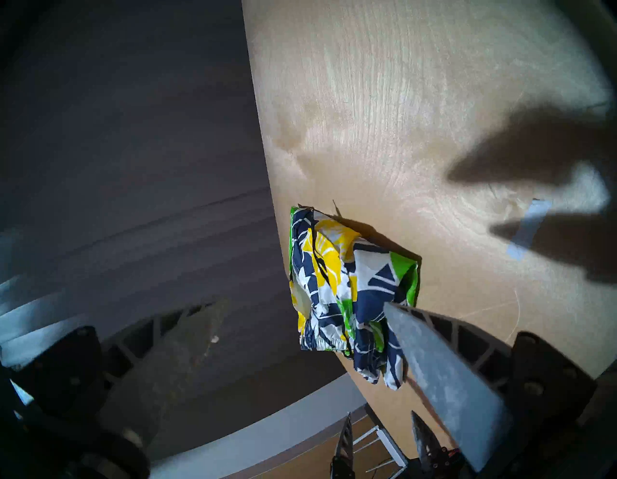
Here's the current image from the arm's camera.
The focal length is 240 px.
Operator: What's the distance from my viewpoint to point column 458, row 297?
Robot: 18.5 centimeters
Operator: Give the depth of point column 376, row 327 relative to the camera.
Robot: 25.4 centimeters
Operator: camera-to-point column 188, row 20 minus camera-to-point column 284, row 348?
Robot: -140.0 centimeters
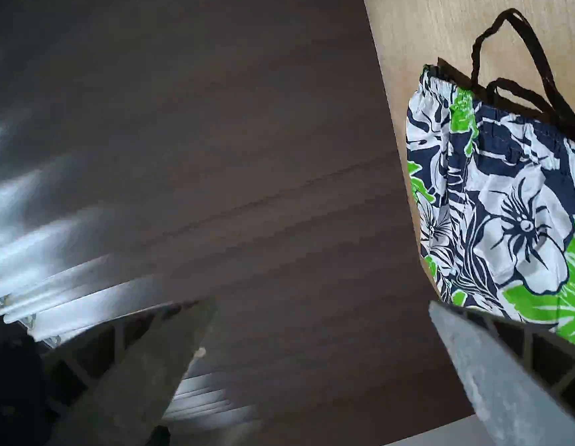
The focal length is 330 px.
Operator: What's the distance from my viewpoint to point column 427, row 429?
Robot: 193.9 centimeters
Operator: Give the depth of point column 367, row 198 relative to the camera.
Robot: 129.7 centimeters
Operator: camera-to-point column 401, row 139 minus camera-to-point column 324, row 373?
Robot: -149.0 centimeters
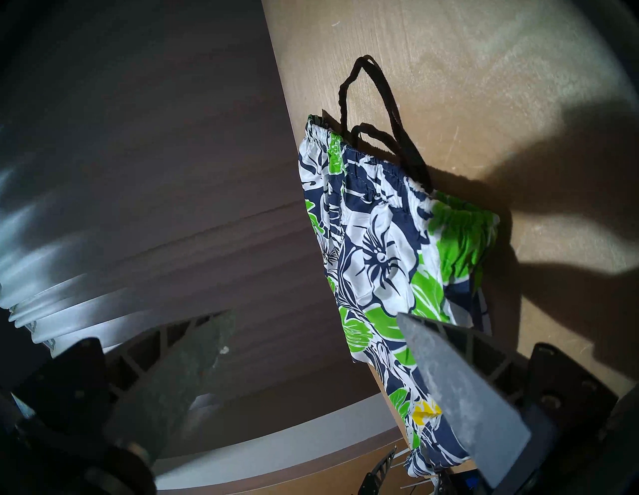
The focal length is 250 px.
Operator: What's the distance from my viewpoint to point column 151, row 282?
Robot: 122.3 centimeters
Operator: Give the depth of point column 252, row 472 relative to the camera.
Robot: 111.2 centimeters
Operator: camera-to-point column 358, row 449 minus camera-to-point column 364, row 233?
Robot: 107.1 centimeters
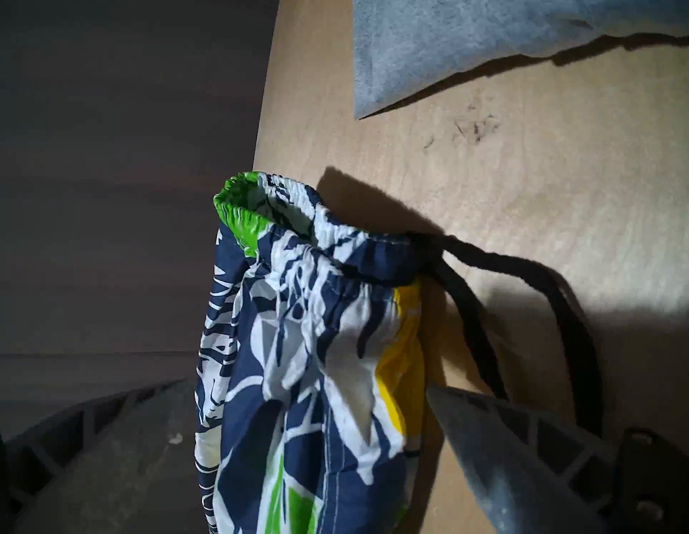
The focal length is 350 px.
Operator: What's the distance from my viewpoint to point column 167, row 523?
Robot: 118.9 centimeters
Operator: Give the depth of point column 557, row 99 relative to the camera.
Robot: 10.5 centimeters
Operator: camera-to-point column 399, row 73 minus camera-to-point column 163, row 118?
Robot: -58.8 centimeters
